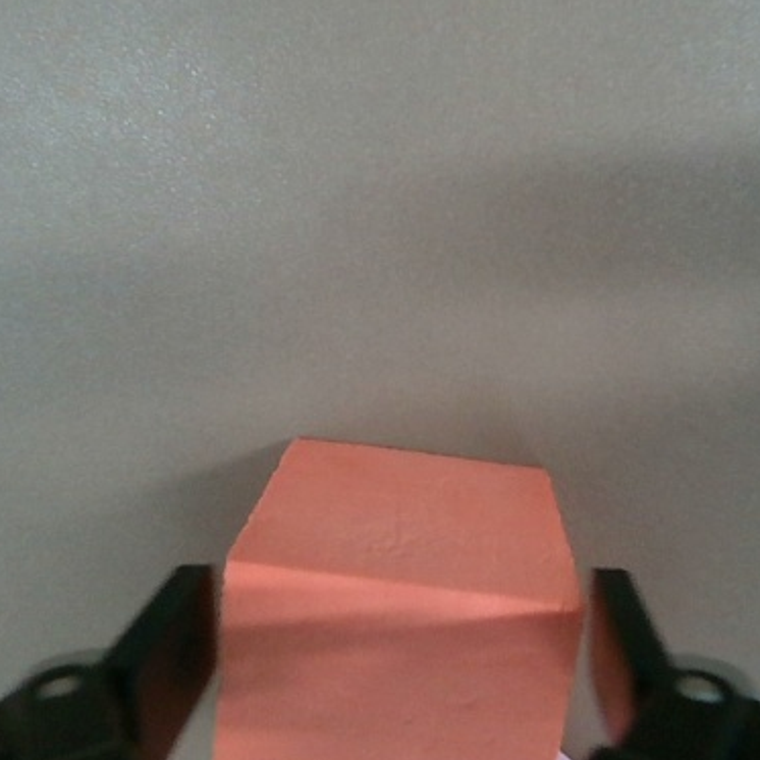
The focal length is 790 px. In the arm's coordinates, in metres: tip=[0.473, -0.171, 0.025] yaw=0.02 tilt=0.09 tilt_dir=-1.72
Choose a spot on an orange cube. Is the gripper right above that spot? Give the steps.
Orange cube: pixel (402, 646)
Going straight down, the gripper lands at: (401, 624)
Error right in the picture: about 0.002 m
Error up in the picture: about 0.013 m (measured parallel to the ground, though from here the point appears below the landing spot)
Picture right, in the arm's axes = (cos(yaw), sin(yaw)) = (cos(0.02), sin(0.02)) = (1.000, 0.020)
Picture up, in the arm's axes = (-sin(yaw), cos(yaw)) = (-0.020, 1.000)
Move = error right * picture right + error up * picture up = 0.002 * (1.000, 0.020) + 0.013 * (-0.020, 1.000) = (0.002, 0.013) m
Target = tip + move = (0.473, -0.171) + (0.002, 0.013) = (0.475, -0.158) m
Length of the move = sqrt(0.002^2 + 0.013^2) = 0.013 m
Lined up (within 0.02 m)? 0.013 < 0.02, so yes
